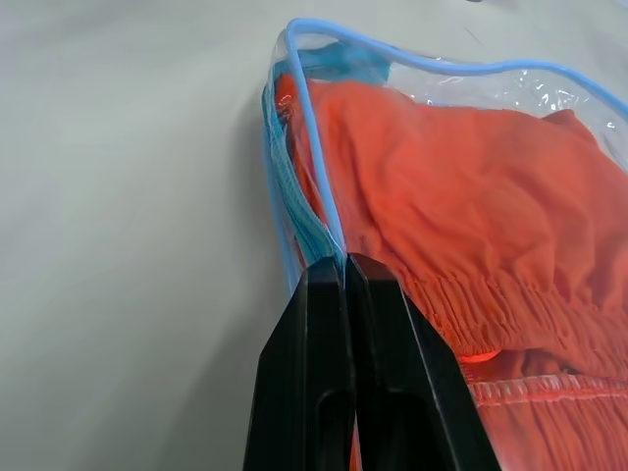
Work out how far pixel x=304, y=300 is from the camera's viewpoint. Give it in millimetres. Roughly 72mm.
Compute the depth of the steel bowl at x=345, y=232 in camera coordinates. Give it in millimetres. I can't spot any steel bowl.
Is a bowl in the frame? No.
Estimate the camera's range to the cloth at x=470, y=197. Give it in millimetres. It's about 146mm away.
